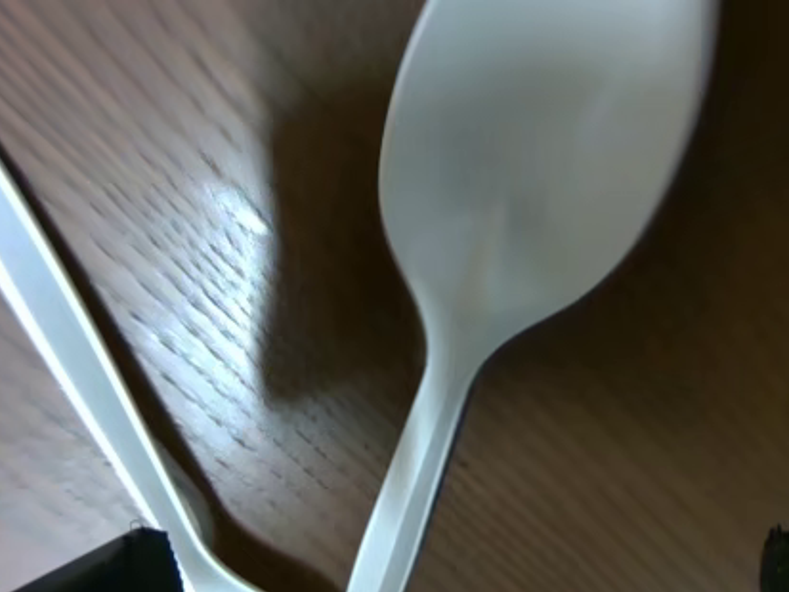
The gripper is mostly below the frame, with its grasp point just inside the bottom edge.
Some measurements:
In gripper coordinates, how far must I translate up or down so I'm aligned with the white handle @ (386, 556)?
Down: 25 mm
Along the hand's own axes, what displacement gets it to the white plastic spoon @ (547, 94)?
Right: 13 mm / up: 65 mm / forward: 24 mm
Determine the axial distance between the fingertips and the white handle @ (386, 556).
Approximately 27 mm
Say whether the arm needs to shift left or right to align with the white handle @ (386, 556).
Left
